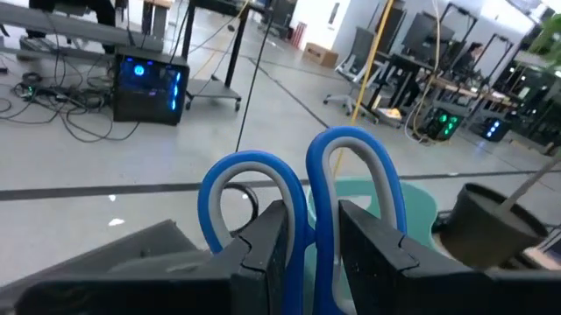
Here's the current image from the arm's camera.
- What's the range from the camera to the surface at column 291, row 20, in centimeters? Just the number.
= 617.4
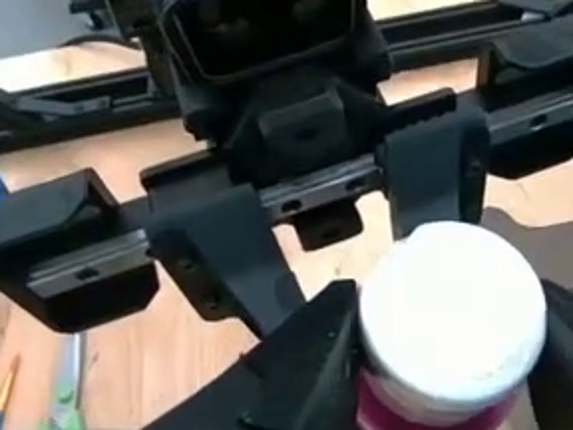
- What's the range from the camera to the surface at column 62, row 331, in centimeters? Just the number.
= 20.5
